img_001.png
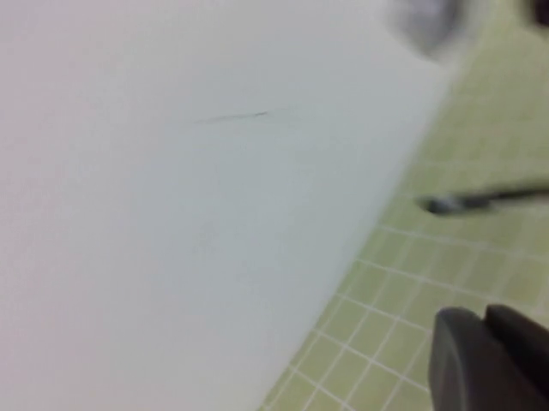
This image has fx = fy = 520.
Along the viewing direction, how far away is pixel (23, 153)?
Approximately 15.7 inches.
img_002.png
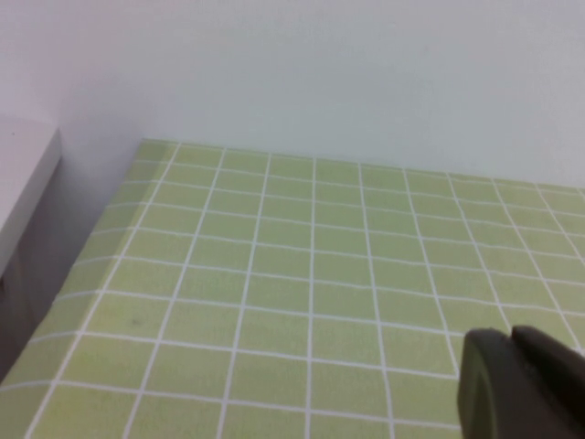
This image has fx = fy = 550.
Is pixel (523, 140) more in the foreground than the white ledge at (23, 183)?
no
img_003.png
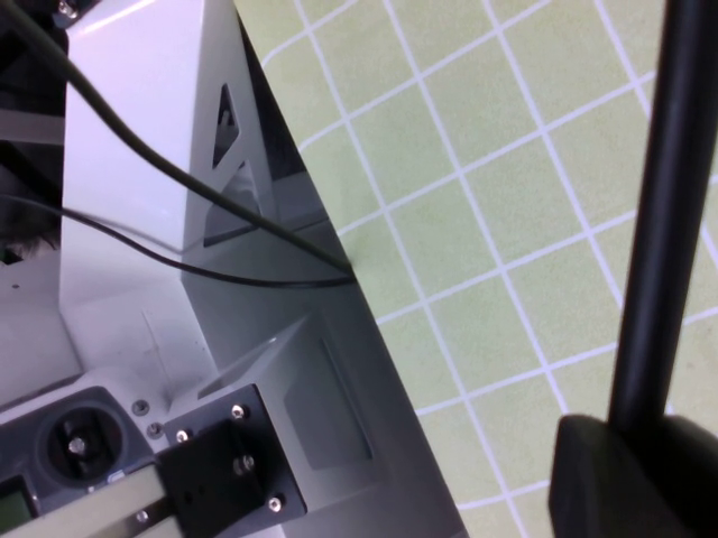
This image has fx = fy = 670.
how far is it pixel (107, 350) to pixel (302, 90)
Estimated: 12.2 inches.
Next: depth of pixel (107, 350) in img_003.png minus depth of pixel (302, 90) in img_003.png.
Approximately 8.4 inches.
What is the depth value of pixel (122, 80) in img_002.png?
Its depth is about 19.9 inches.
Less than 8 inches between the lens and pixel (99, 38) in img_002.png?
no
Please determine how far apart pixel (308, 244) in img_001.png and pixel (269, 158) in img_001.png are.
Straight line: 4.2 inches.
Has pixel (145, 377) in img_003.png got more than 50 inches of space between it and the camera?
no
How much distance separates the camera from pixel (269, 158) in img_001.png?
Looks like 20.6 inches.
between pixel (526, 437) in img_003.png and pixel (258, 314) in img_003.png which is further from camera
Pixel (258, 314) in img_003.png is the more distant one.
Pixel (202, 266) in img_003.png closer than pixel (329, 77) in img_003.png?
no
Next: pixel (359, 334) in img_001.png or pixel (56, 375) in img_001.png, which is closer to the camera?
It's pixel (56, 375) in img_001.png.
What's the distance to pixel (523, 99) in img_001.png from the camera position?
The depth is 23.2 inches.
